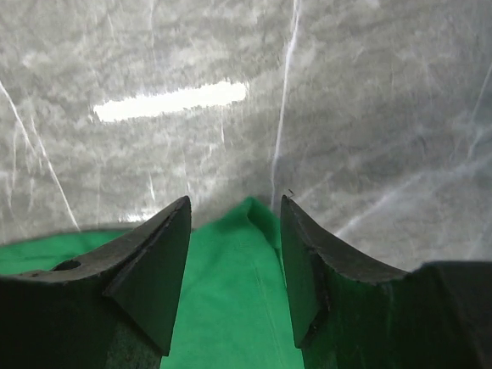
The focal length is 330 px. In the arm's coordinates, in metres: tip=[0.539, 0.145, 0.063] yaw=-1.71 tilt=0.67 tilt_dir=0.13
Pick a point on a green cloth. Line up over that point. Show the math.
Green cloth: pixel (232, 324)
Spot straight below the gripper: (253, 178)
Error right in the picture ≈ -0.014 m
Error up in the picture ≈ -0.101 m
Picture right, in the arm's axes = (cos(yaw), sin(yaw)) = (cos(-1.71), sin(-1.71)) = (-0.139, -0.990)
Picture up, in the arm's axes = (-sin(yaw), cos(yaw)) = (0.990, -0.139)
Move = error right · picture right + error up · picture up = -0.014 · (-0.139, -0.990) + (-0.101) · (0.990, -0.139) = (-0.098, 0.028) m
New position = tip + move = (0.539, 0.145) + (-0.098, 0.028) = (0.441, 0.173) m
Length of the move = √((-0.098)² + 0.028²) = 0.102 m
Already lined up (within 0.02 m)? 0.102 ≥ 0.02, so no
